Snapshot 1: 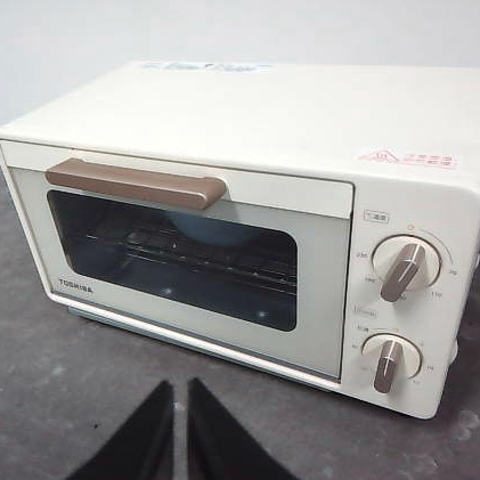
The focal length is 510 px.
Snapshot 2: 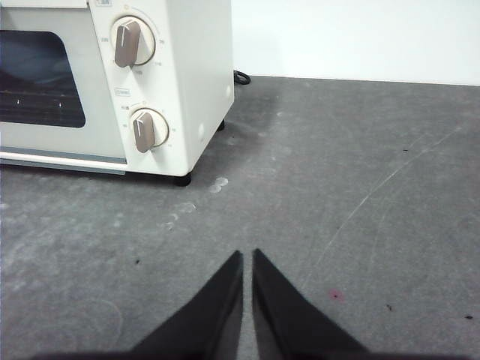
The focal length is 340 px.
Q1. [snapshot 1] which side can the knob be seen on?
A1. right

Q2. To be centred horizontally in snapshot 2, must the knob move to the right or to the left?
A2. right

